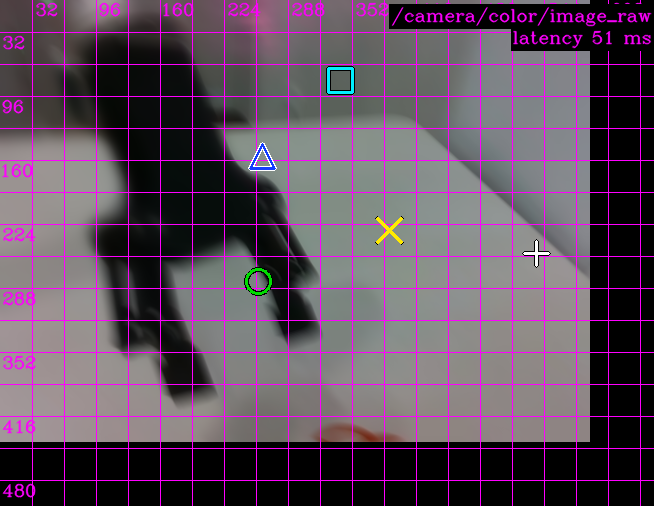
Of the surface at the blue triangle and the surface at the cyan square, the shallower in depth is the surface at the blue triangle.
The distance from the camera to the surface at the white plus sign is 54.8 cm.
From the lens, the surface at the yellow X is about 54.7 cm away.
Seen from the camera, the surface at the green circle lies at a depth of 46.3 cm.
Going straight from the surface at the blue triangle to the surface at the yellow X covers 17.6 cm.
